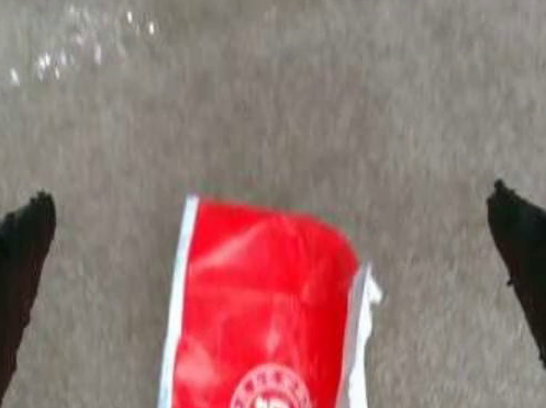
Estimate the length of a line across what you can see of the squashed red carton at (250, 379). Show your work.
Real size ~ 9.5 cm
Endpoints: (160, 378), (364, 382)
Size in the image = sqrt((364 - 160)**2 + (382 - 378)**2) = 204 px
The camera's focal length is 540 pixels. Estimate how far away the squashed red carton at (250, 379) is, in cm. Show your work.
Distance from the camera = focal length * real size / size in the image = 540 * 9.5 / 204 = 25.1 cm
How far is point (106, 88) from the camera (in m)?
0.33
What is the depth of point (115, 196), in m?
0.30
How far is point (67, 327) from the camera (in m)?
0.27
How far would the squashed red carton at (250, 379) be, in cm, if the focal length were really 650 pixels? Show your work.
Distance from the camera = focal length * real size / size in the image = 650 * 9.5 / 204 = 30.3 cm
